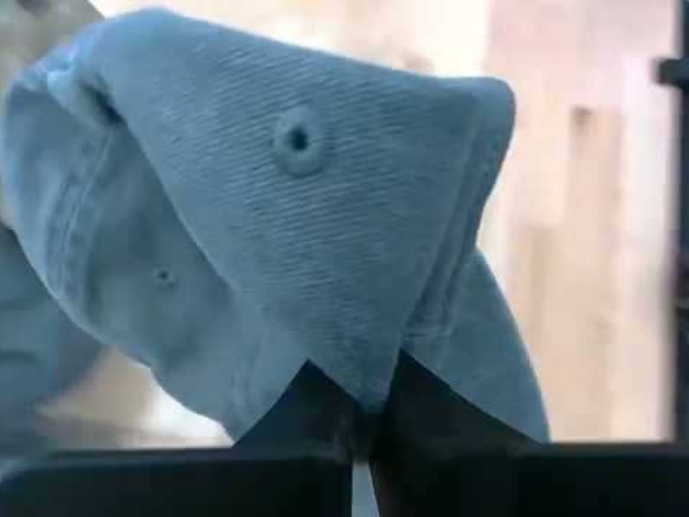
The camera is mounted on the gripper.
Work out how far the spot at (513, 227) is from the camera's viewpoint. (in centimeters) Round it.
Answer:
It's about 47 cm away.
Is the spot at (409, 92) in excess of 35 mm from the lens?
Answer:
yep
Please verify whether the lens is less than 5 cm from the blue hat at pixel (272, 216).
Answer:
nope
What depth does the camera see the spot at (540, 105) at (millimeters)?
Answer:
It's 504 mm away.
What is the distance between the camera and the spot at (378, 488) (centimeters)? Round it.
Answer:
Depth: 8 cm.
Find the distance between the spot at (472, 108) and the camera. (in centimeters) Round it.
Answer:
8 cm or so.
